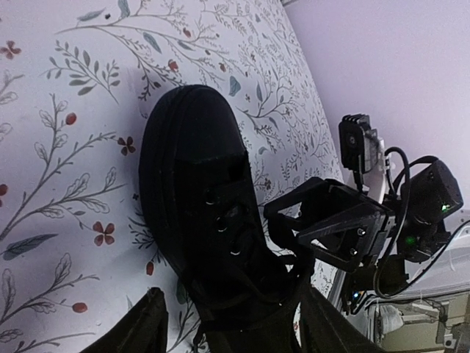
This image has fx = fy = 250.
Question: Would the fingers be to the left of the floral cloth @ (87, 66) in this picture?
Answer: No.

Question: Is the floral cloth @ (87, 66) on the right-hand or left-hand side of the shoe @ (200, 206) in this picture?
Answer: Left.

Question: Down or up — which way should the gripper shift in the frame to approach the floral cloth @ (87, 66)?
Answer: Up.

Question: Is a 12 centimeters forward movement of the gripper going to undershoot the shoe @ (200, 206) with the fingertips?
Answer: No.

